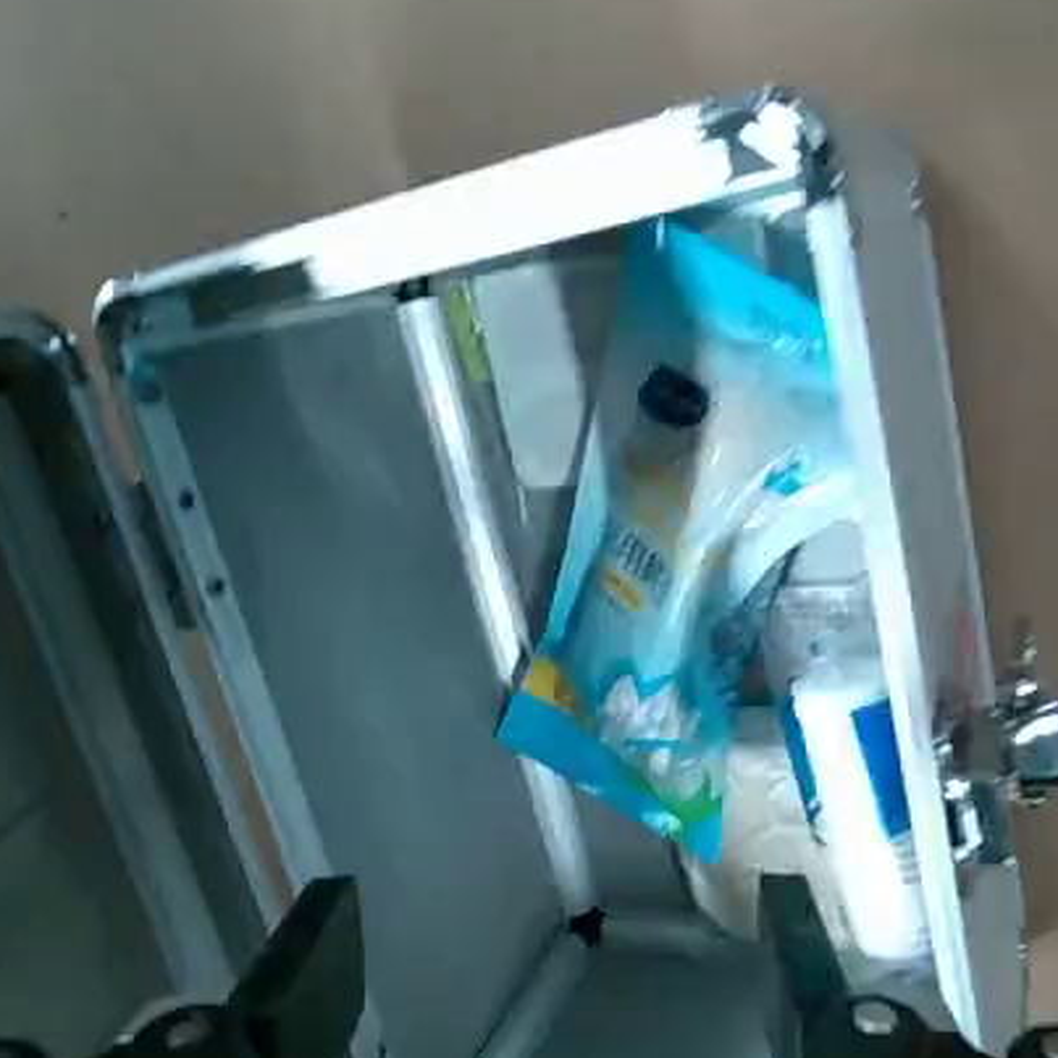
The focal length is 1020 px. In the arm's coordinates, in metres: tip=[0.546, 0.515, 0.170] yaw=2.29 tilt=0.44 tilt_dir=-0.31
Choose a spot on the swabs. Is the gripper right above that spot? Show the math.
Swabs: pixel (683, 615)
Going straight down, the gripper lands at: (796, 573)
Offset right in the picture ≈ -0.028 m
Offset up in the picture ≈ -0.011 m
Picture right, in the arm's axes = (cos(yaw), sin(yaw)) = (cos(2.29), sin(2.29)) = (-0.659, 0.752)
Picture up, in the arm's axes = (-sin(yaw), cos(yaw)) = (-0.752, -0.659)
Move = offset right · picture right + offset up · picture up = -0.028 · (-0.659, 0.752) + (-0.011) · (-0.752, -0.659) = (0.027, -0.014) m
Goal = tip + move = (0.546, 0.515) + (0.027, -0.014) = (0.573, 0.501) m
Length of the move = √(0.027² + (-0.014)²) = 0.030 m
Lined up (within 0.02 m)? 0.030 ≥ 0.02, so no
